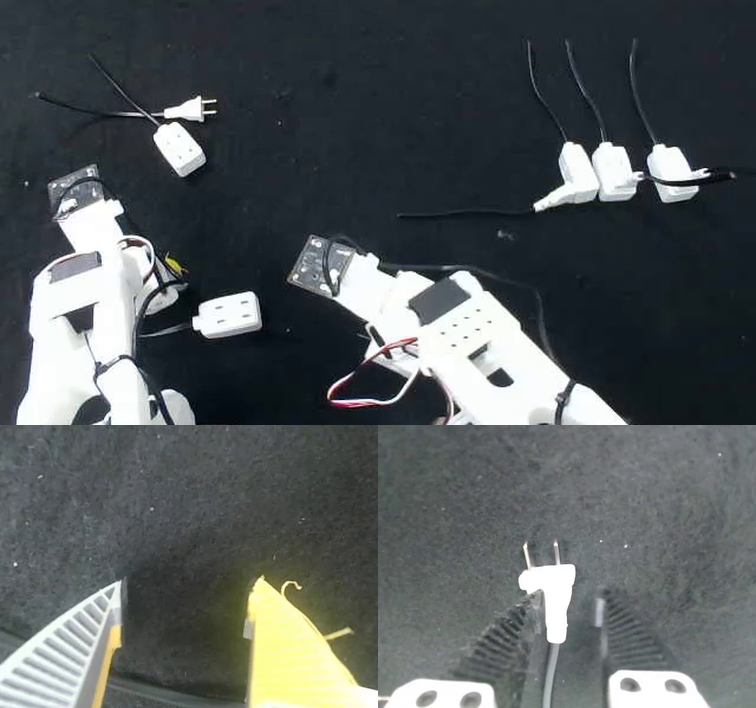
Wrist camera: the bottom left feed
What's the distance to the point at (4, 609) from the camera position?
A: 12 centimetres
B: 6 centimetres
A
What's the distance to the point at (236, 674) from the camera position?
A: 6 centimetres
B: 30 centimetres
C: 14 centimetres
D: 65 centimetres
C
What's the distance to the point at (252, 501) from the camera position?
A: 1 centimetre
B: 12 centimetres
C: 3 centimetres
D: 6 centimetres
B
What's the distance to the point at (257, 594) from the camera position?
A: 3 centimetres
B: 6 centimetres
C: 12 centimetres
D: 23 centimetres
C
What's the distance to the point at (59, 543) from the camera position?
A: 5 centimetres
B: 3 centimetres
C: 12 centimetres
D: 8 centimetres
C
What's the distance to the point at (285, 497) from the camera position?
A: 7 centimetres
B: 12 centimetres
B
What's the distance from my viewpoint to the point at (21, 558)?
A: 12 centimetres
B: 5 centimetres
C: 8 centimetres
D: 3 centimetres
A
